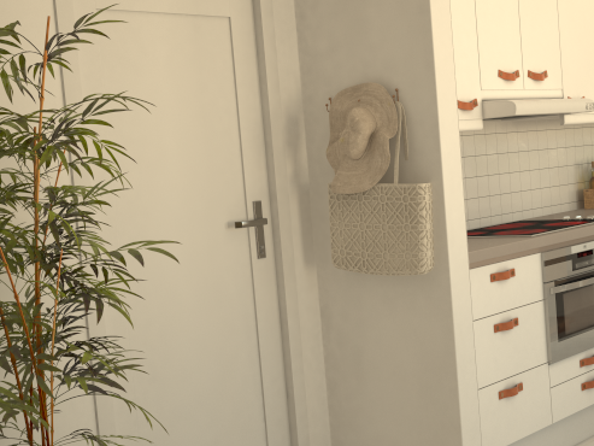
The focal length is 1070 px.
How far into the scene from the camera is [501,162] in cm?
508

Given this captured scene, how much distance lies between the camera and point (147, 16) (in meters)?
3.54

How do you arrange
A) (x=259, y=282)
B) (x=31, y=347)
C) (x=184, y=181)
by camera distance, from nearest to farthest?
(x=31, y=347) < (x=184, y=181) < (x=259, y=282)

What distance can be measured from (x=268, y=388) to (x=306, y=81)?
1.15m

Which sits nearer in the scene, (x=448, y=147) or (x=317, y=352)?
(x=448, y=147)

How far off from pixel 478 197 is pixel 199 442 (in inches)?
76.3

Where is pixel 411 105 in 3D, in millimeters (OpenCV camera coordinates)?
(397, -406, 3709)

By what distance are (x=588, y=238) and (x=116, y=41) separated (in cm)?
223

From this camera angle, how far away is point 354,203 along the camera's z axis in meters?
3.83

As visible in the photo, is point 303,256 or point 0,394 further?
point 303,256

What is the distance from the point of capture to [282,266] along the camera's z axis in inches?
155

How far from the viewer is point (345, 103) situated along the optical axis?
3865mm

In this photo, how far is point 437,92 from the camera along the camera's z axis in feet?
11.9

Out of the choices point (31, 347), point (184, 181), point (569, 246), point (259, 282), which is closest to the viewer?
point (31, 347)

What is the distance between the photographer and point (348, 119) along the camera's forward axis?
3742 millimetres

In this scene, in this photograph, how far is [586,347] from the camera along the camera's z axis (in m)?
4.46

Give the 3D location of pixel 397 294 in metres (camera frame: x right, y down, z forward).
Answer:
(0.36, 0.26, 3.83)

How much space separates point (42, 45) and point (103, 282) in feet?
2.83

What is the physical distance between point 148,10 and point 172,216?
2.24 ft

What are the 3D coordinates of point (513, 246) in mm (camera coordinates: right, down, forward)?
(818, 89, 4022)

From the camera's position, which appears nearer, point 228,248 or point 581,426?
point 228,248

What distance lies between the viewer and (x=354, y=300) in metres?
3.96

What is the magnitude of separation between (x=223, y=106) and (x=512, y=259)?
1247 mm
